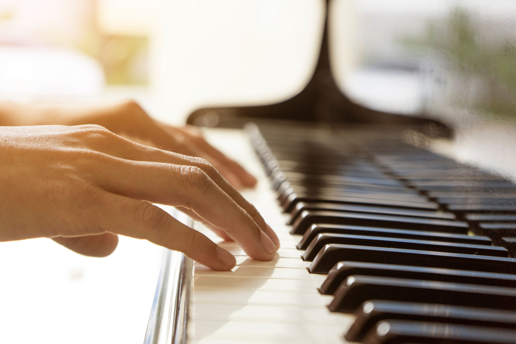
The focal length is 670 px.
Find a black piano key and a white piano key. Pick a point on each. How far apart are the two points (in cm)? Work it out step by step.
Black piano key: pixel (400, 244), depth ≈ 30.4 cm
White piano key: pixel (268, 313), depth ≈ 24.9 cm
Difference in the image plane ≈ 6.3 cm
Depth difference = 30.4 - 24.9 = 5.5 cm
Distance = sqrt(difference in the image plane^2 + depth difference^2) = sqrt(6.3^2 + 5.5^2) = 8.4 cm
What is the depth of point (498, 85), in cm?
31.2
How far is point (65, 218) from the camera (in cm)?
26.9
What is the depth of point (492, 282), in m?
0.268
